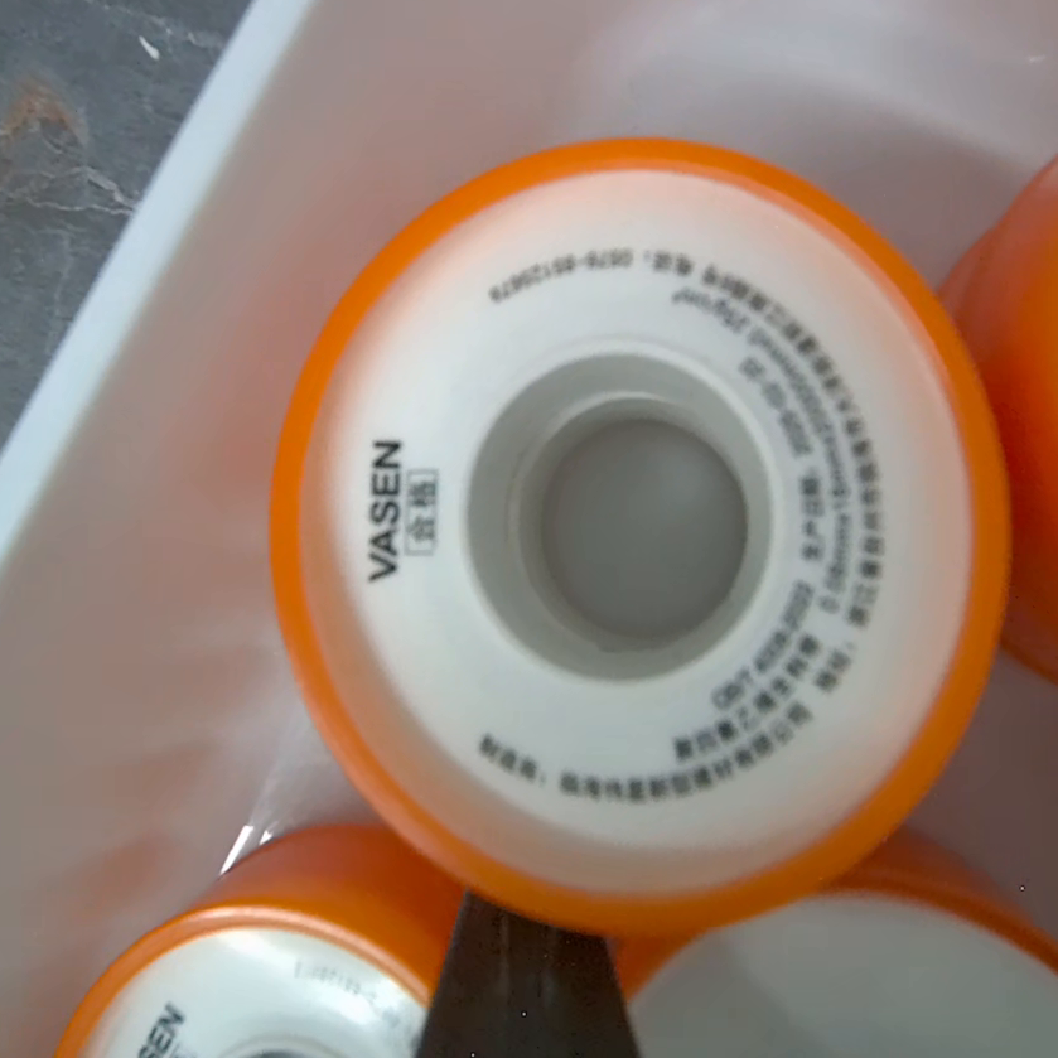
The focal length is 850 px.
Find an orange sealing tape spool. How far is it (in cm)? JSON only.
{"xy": [634, 288], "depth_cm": 8.8}
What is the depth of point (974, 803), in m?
0.117
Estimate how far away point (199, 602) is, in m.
0.109
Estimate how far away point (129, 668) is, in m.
0.102
